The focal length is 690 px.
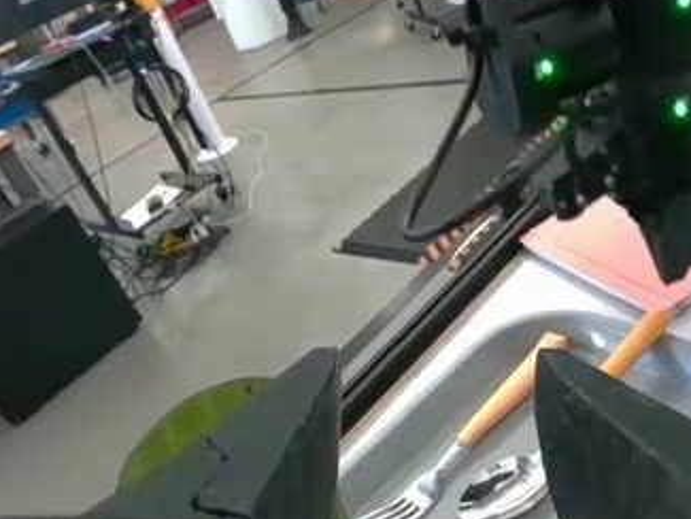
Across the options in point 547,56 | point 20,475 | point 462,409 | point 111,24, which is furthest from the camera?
point 111,24

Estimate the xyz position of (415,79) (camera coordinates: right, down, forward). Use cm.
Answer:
(40.7, -102.9, 393.7)

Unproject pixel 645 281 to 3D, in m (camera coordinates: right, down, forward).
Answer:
(0.231, 0.017, 0.520)

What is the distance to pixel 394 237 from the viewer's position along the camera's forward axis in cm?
255.4

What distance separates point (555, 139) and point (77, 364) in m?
2.49

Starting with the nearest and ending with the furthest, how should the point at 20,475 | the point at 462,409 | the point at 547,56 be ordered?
the point at 547,56
the point at 462,409
the point at 20,475

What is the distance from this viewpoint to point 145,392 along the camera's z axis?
232.4cm

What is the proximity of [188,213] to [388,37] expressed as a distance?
92.48 inches

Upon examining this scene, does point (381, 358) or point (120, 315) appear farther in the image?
point (120, 315)

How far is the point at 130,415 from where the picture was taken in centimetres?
223.0

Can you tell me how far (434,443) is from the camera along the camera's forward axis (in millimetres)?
477

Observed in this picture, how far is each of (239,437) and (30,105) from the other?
11.685 ft

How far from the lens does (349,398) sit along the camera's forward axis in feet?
1.76

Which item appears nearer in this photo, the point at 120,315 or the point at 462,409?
the point at 462,409

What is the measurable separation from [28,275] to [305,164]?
1547 mm

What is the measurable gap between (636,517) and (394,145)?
3.33m

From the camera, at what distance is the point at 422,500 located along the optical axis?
1.444 ft

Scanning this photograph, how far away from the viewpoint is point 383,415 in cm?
51.8

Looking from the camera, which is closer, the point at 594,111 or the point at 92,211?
the point at 594,111

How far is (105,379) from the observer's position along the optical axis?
249.0 centimetres

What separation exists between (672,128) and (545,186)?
7.3 cm

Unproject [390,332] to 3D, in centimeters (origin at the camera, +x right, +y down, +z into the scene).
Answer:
(3.9, 6.3, 58.9)

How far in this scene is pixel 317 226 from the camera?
9.562ft
